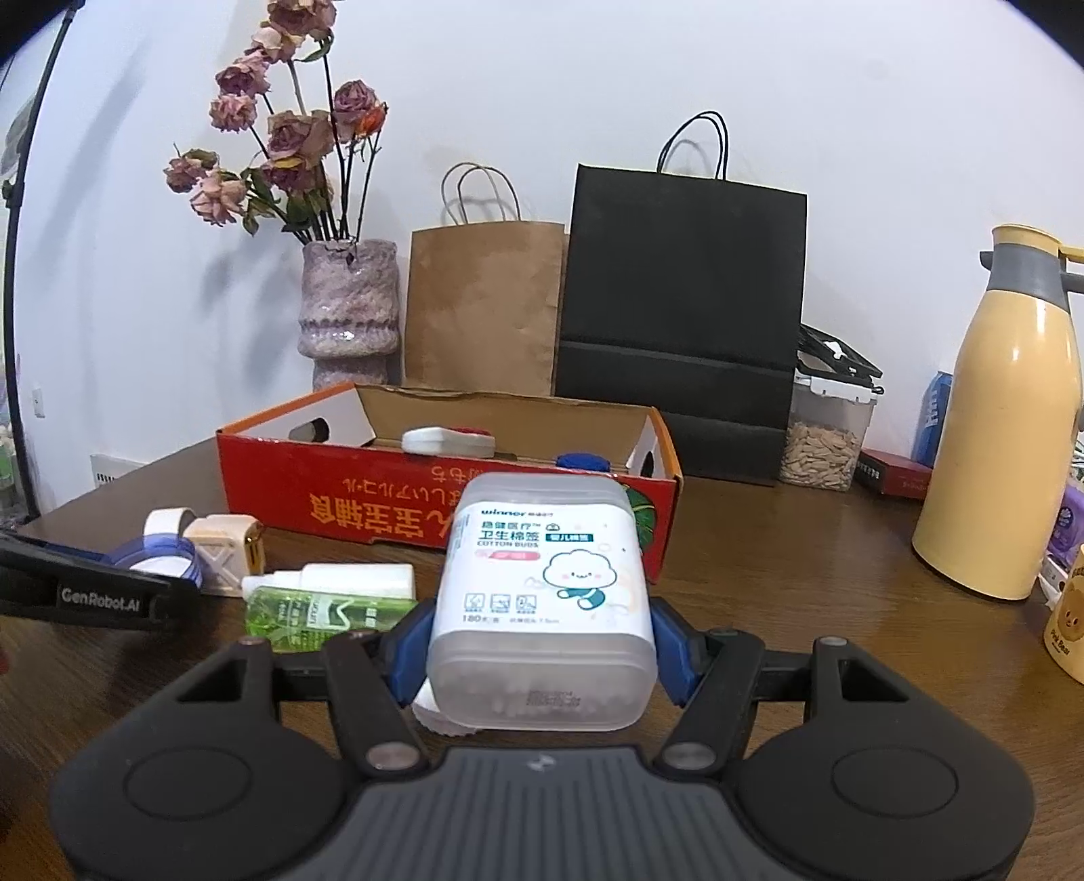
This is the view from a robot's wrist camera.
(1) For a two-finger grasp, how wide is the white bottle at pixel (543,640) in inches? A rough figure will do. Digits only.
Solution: 2
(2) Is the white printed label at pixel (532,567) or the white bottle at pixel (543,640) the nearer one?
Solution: white bottle
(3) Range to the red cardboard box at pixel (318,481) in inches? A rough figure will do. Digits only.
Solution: 12
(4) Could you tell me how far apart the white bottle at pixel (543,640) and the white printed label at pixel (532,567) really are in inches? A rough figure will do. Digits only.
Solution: 1
